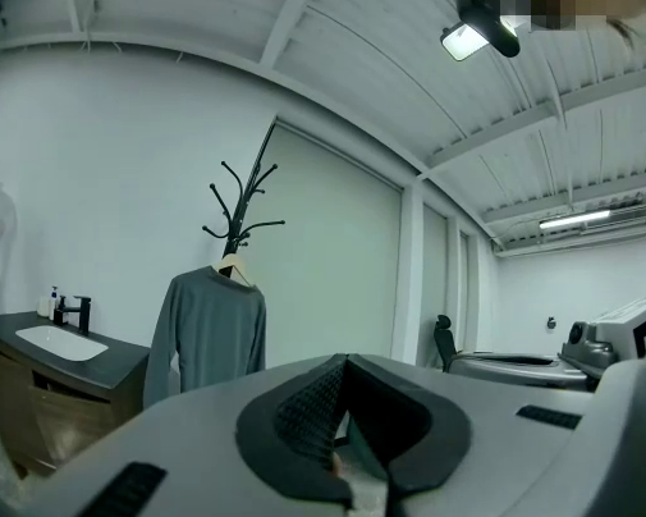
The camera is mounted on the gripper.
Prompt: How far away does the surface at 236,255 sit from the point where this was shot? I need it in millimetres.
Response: 784 millimetres.

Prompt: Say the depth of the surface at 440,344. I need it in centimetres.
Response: 185.7 centimetres.

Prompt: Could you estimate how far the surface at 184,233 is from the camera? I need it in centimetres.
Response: 101.7 centimetres.

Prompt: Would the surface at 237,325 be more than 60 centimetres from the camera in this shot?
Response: Yes.

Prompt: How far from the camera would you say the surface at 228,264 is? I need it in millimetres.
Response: 764 millimetres.

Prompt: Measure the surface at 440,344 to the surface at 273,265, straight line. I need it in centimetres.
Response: 200.1 centimetres.

